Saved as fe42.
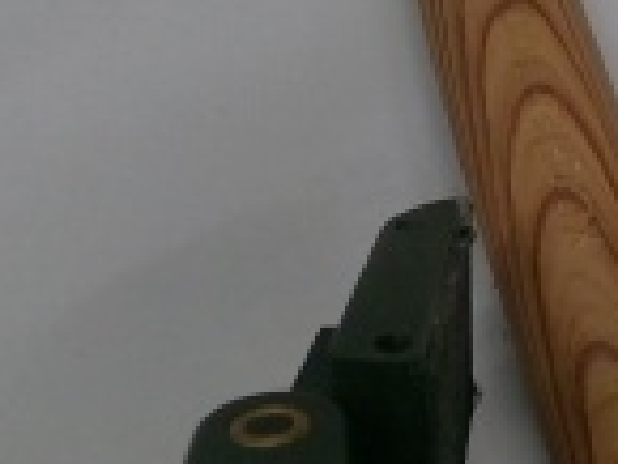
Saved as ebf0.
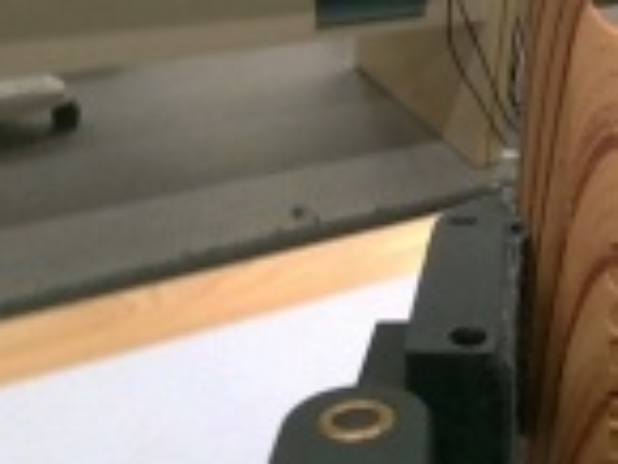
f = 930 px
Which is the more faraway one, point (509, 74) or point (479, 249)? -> point (509, 74)
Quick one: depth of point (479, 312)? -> about 79 mm
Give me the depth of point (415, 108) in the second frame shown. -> about 2123 mm
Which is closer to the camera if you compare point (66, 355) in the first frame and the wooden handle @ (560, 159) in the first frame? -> the wooden handle @ (560, 159) in the first frame
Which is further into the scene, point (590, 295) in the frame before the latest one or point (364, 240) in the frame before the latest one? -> point (364, 240) in the frame before the latest one
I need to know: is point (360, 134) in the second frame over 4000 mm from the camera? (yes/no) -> no
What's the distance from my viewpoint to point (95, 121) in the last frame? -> about 2094 mm
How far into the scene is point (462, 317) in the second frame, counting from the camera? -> about 78 mm
